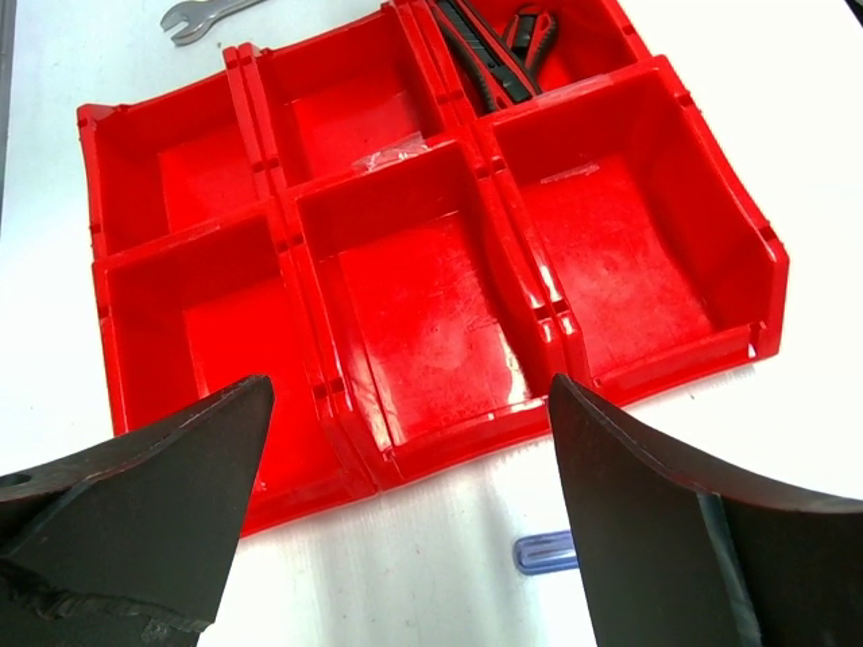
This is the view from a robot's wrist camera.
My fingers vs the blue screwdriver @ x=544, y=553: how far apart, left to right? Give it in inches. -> It comes to 2.7 inches right.
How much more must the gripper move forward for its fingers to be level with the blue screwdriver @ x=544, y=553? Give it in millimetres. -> 9 millimetres forward.
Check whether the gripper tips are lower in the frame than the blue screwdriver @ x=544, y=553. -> No.
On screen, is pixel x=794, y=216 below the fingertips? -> No.
